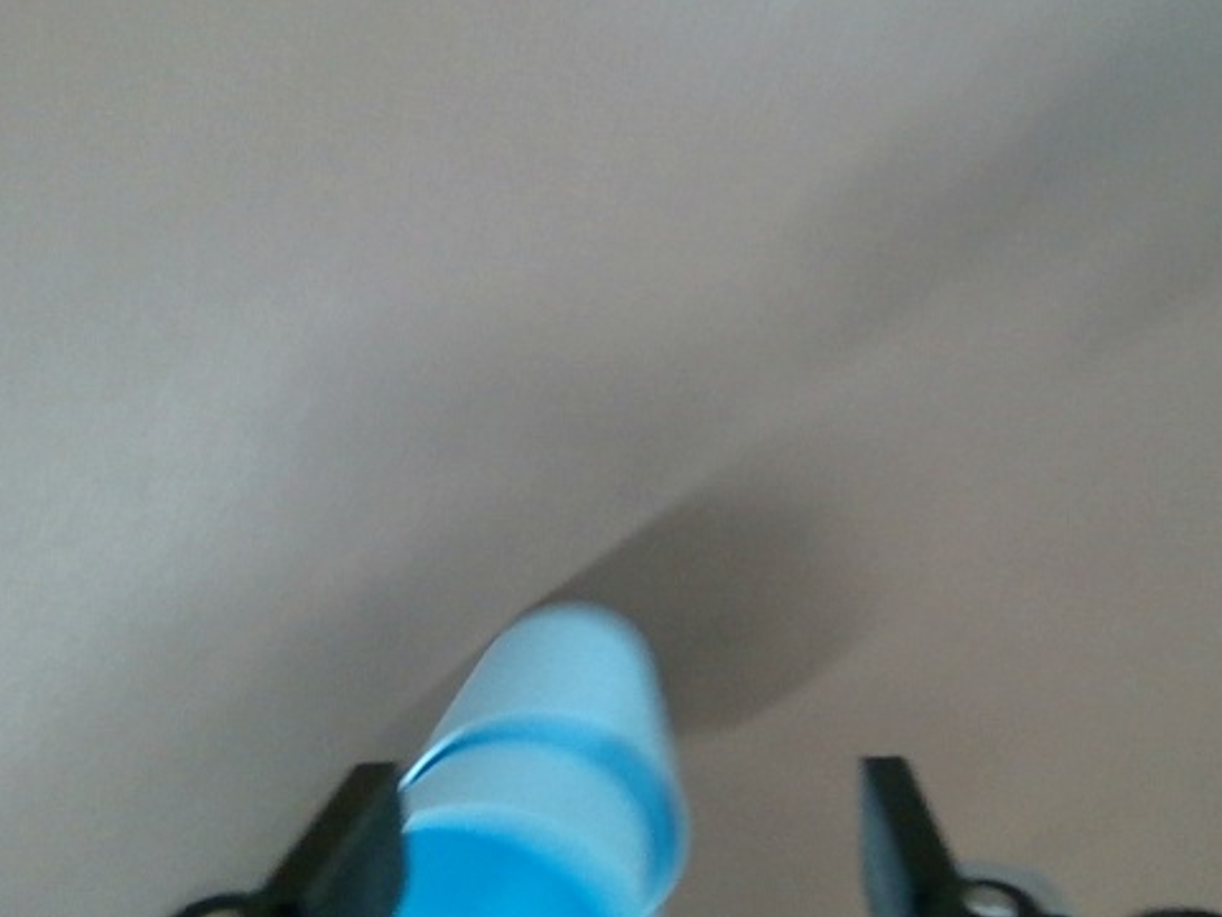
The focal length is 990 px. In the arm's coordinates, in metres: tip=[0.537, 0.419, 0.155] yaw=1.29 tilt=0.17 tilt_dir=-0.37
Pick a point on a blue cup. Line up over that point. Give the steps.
Blue cup: pixel (538, 796)
Going straight down, the gripper lands at: (668, 477)
Gap right in the image ≈ -0.021 m
Gap up in the image ≈ -0.014 m
Image right, in the arm's axes = (cos(yaw), sin(yaw)) = (cos(1.29), sin(1.29)) = (0.277, 0.961)
Image up, in the arm's axes = (-sin(yaw), cos(yaw)) = (-0.961, 0.277)
Move = gap right × image right + gap up × image up = -0.021 × (0.277, 0.961) + (-0.014) × (-0.961, 0.277) = (0.008, -0.024) m
Goal = tip + move = (0.537, 0.419) + (0.008, -0.024) = (0.545, 0.395) m
Distance to move = √(0.008² + (-0.024)²) = 0.025 m
Lined up before the move (within 0.02 m)? 0.025 ≥ 0.02, so no
